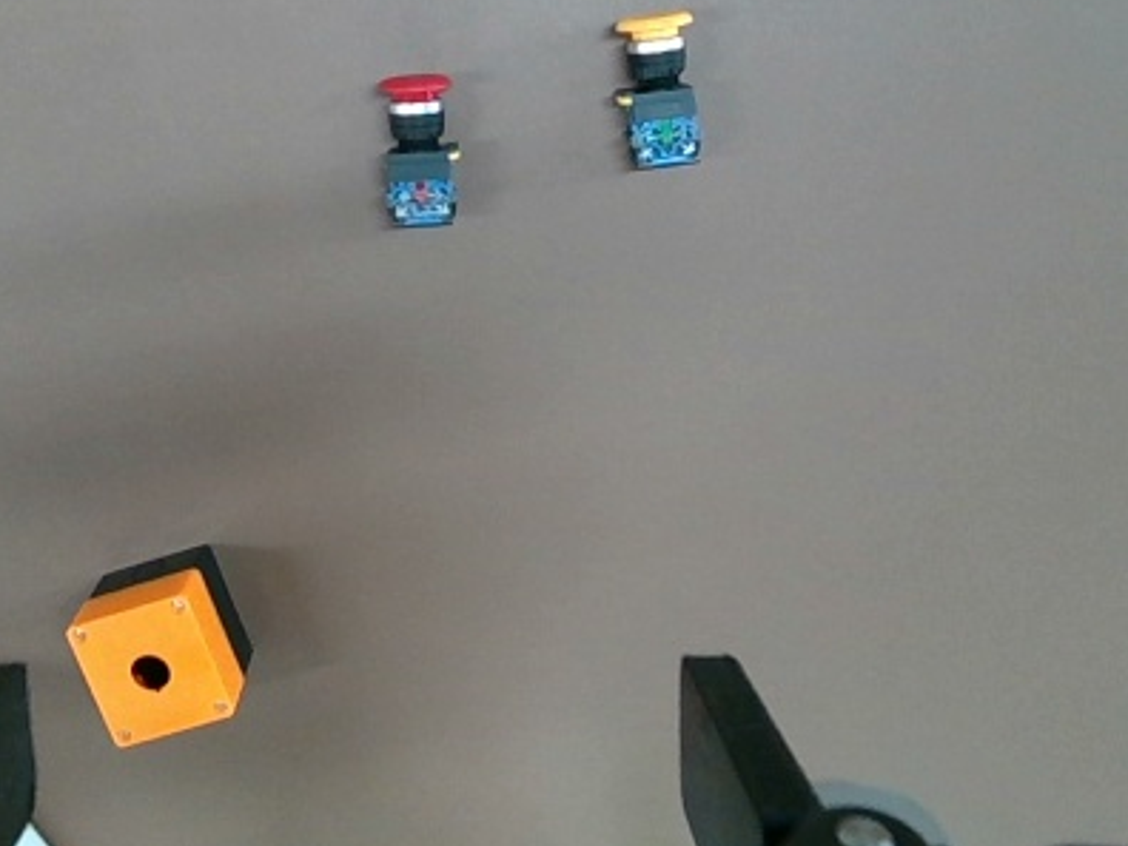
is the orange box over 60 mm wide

Yep

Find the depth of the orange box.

597 mm

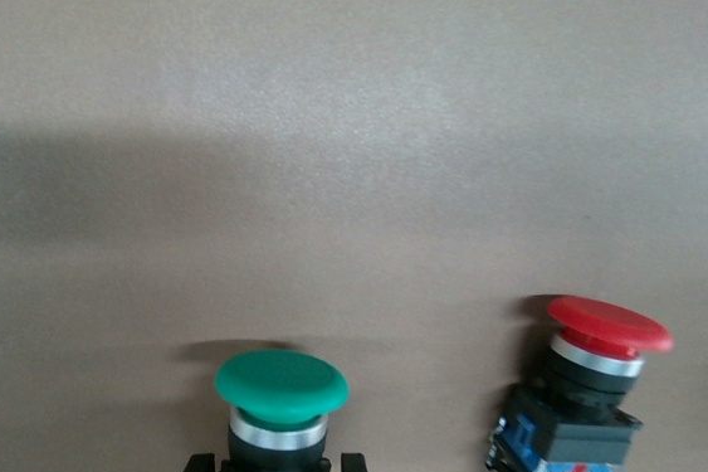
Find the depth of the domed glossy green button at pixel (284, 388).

130 mm

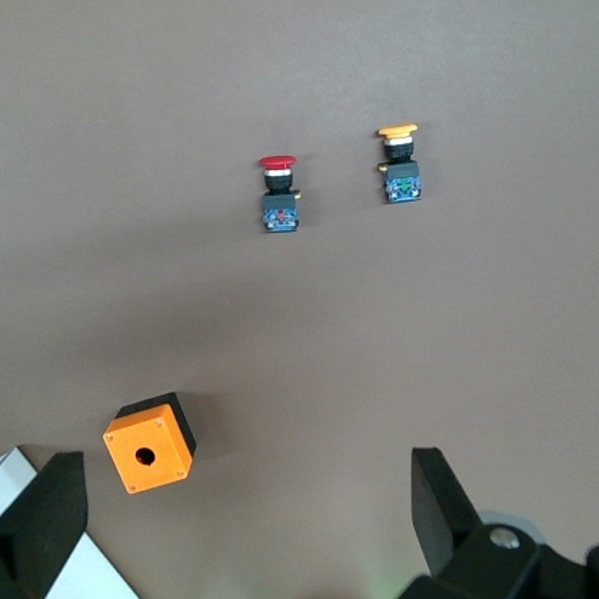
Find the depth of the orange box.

596 mm

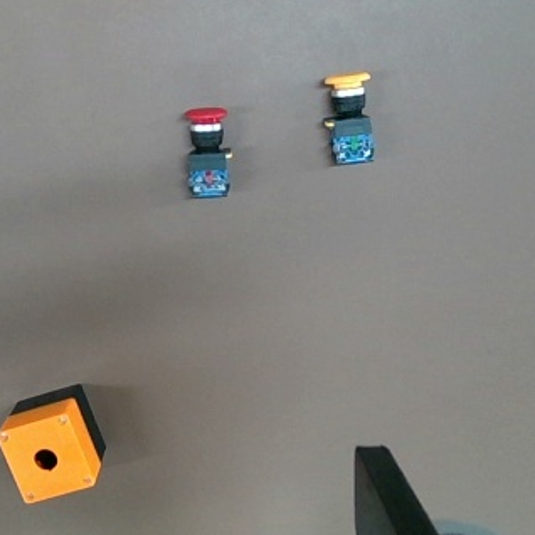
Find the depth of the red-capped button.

571 mm

